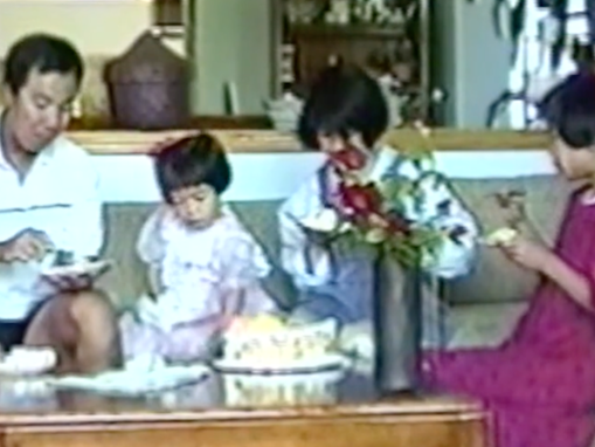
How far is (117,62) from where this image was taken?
218 inches

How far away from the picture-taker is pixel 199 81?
5.73 metres

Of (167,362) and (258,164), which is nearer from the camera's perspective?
(167,362)

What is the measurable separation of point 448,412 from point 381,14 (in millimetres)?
3091

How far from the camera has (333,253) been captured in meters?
3.91

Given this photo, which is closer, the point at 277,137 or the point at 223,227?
the point at 223,227

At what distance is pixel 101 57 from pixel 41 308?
180cm

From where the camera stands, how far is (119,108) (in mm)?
5202

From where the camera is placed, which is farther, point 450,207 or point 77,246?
point 77,246

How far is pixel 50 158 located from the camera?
413cm

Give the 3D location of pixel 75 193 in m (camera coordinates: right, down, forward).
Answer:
(-0.51, -0.07, 4.13)

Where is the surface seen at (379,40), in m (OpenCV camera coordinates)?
(0.26, -0.59, 5.85)

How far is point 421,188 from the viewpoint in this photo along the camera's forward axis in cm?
325

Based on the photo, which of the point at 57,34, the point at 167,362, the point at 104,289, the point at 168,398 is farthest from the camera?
the point at 57,34

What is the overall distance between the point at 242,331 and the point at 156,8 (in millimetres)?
2930

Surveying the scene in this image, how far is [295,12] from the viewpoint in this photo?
6056mm

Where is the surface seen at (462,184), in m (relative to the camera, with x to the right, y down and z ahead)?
(0.44, -0.11, 4.92)

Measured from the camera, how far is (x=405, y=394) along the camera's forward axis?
3045mm

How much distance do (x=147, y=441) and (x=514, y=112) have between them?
2745mm

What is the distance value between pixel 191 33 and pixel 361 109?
221 cm

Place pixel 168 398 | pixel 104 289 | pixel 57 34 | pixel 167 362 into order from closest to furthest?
pixel 168 398
pixel 167 362
pixel 104 289
pixel 57 34

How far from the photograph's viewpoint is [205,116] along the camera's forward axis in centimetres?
546

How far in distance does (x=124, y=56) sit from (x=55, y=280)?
1992mm
